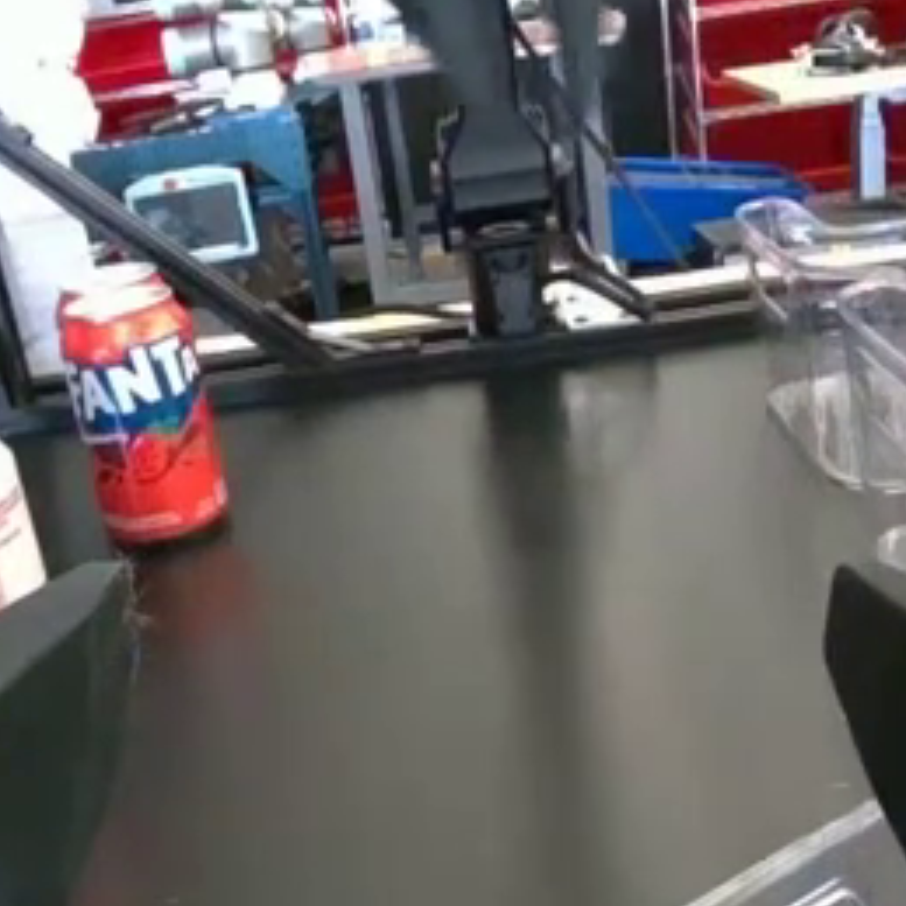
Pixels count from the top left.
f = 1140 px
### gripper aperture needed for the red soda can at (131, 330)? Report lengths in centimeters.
Approximately 6.4 cm

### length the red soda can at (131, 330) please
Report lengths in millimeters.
Approximately 126 mm

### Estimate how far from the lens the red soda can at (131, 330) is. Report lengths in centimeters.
Approximately 53.7 cm

